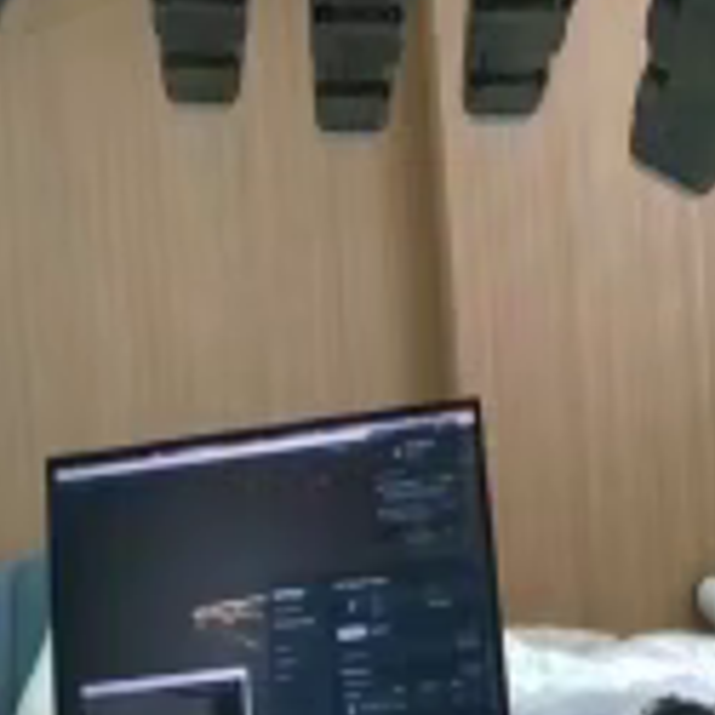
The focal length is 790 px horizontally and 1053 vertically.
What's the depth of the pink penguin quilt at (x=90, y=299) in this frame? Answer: pink penguin quilt not found
What's the distance from my viewpoint to the monitor at (x=283, y=603)? Answer: 0.94 m
